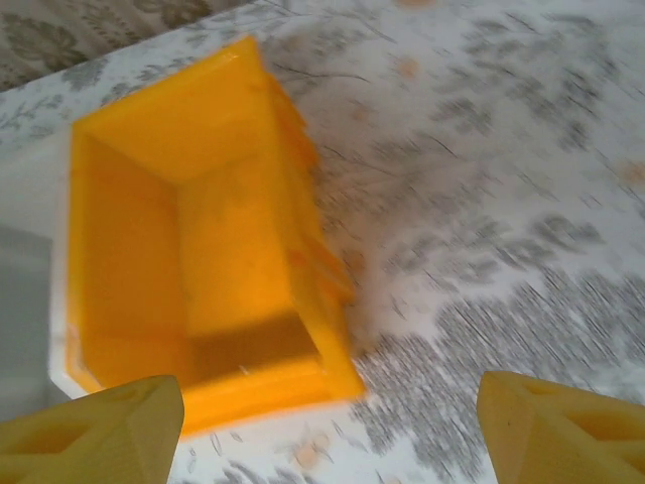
Q: how far left or right do the fingers have to go to be in line with the orange-yellow bin at pixel x=207, y=281
(A) right by 76 millimetres
(B) left by 76 millimetres
A: B
Q: If we only count the gripper's forward direction, how far is the orange-yellow bin at pixel x=207, y=281 from the fingertips?
(A) 277 millimetres
(B) 150 millimetres
A: B
